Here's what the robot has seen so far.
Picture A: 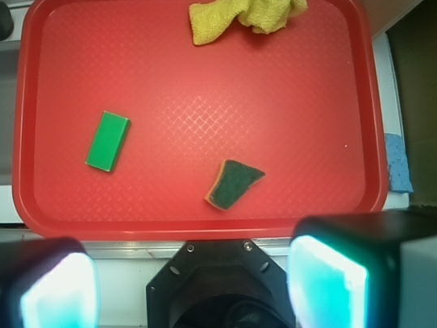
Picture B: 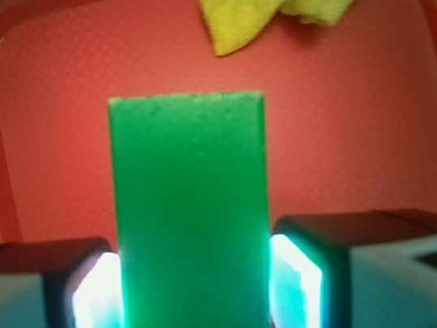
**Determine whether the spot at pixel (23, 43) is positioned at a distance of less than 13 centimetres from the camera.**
no

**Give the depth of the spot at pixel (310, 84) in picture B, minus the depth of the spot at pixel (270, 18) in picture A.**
-6.0 centimetres

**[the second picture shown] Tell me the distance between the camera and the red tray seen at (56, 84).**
20.2 centimetres

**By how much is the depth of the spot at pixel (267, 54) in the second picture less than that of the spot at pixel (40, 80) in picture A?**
7.9 centimetres

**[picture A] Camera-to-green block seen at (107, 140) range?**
27.8 centimetres

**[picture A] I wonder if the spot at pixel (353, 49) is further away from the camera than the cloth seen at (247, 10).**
yes

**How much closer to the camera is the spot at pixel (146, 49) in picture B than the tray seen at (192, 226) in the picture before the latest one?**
8.0 centimetres

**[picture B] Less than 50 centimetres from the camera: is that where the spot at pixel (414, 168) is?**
yes

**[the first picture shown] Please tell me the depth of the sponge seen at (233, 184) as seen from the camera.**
27.4 centimetres

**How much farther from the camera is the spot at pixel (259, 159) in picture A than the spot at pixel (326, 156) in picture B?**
8.8 centimetres

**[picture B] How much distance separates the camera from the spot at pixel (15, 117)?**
20.1 centimetres

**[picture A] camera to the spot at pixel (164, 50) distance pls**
30.6 centimetres

